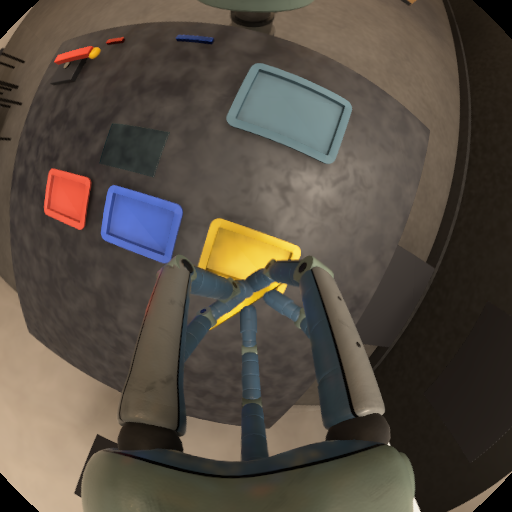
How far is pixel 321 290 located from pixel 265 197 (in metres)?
0.262

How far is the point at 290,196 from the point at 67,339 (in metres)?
0.719

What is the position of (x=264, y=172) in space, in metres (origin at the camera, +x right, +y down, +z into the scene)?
(0.013, -0.130, 0.296)

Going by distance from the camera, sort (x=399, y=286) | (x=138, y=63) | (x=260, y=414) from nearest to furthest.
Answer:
(x=260, y=414) < (x=138, y=63) < (x=399, y=286)

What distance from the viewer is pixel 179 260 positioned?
0.274 feet

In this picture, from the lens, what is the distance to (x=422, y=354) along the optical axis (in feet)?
3.375

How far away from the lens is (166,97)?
0.243 meters

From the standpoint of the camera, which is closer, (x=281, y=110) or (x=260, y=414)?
(x=260, y=414)

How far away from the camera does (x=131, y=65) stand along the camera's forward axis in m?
0.208

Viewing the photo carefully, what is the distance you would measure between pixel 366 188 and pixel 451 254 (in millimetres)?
1508

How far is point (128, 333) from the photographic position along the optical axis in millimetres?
375

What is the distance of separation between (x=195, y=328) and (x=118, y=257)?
29.7 centimetres

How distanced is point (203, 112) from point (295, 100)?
15.0 cm

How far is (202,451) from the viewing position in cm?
94.8

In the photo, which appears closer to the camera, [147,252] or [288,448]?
[147,252]

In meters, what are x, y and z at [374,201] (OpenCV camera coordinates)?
(0.218, -0.100, 0.318)

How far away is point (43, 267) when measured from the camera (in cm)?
31.4

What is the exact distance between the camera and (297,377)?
0.439m

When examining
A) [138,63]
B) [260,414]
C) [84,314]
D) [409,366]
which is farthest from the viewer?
[409,366]

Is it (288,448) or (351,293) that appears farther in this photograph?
(288,448)

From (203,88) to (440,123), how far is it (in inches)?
75.84

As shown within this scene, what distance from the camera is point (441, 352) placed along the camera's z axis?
2.867 ft

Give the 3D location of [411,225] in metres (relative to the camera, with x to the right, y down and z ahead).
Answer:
(1.129, -0.221, 1.152)
